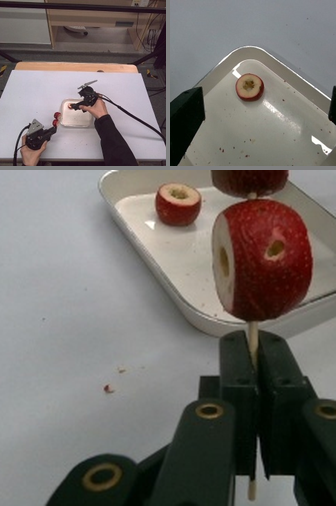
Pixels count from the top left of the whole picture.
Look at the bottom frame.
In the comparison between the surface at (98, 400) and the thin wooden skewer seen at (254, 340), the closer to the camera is the thin wooden skewer seen at (254, 340).
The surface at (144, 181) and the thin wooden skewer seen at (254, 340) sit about 0.188 m from each other.
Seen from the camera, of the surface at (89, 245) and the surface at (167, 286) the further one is the surface at (89, 245).
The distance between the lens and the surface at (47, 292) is 0.175 m.
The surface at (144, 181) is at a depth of 0.237 m.
